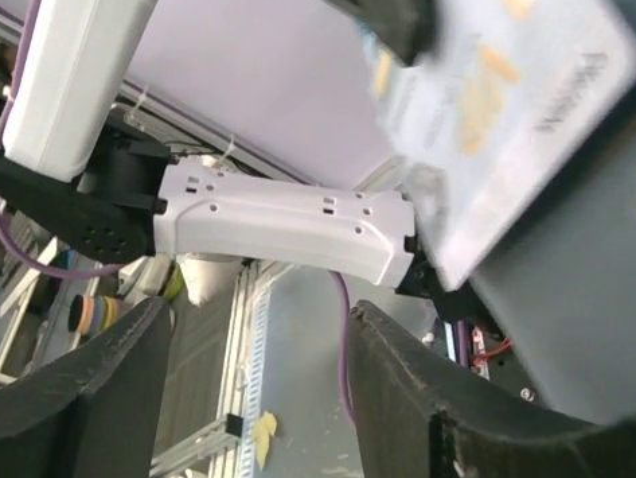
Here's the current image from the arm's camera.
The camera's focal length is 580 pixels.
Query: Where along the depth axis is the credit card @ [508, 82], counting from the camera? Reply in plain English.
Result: From the lens, the credit card @ [508, 82] is about 104 millimetres away.
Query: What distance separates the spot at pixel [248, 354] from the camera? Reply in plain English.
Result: The camera depth at the spot at pixel [248, 354] is 911 millimetres.
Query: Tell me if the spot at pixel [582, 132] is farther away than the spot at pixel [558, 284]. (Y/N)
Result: N
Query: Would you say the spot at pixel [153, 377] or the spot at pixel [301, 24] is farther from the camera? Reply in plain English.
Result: Between the spot at pixel [153, 377] and the spot at pixel [301, 24], the one lying at greater depth is the spot at pixel [301, 24].
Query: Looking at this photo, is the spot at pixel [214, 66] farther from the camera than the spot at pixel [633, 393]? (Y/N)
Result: Y
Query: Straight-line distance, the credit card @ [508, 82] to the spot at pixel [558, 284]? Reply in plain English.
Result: The real-world distance between the credit card @ [508, 82] and the spot at pixel [558, 284] is approximately 42 millimetres.
